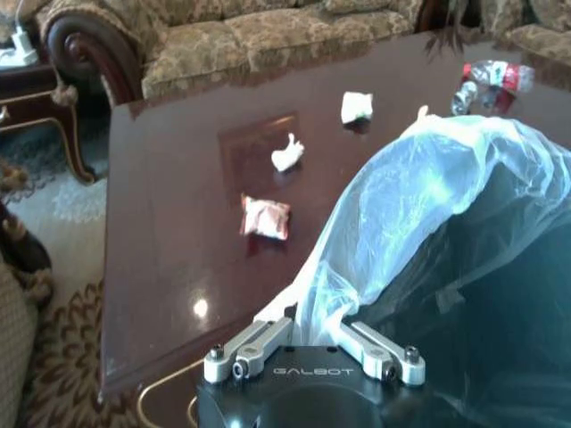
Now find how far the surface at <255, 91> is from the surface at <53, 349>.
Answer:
roughly 1038 millimeters
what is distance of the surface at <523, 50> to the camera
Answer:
roughly 1260 millimeters
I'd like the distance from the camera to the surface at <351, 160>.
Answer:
roughly 805 millimeters
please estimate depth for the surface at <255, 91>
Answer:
roughly 1080 millimeters
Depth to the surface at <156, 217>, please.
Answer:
roughly 683 millimeters
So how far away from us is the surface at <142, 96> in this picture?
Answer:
roughly 1432 millimeters
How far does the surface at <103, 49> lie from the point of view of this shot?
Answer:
roughly 1293 millimeters
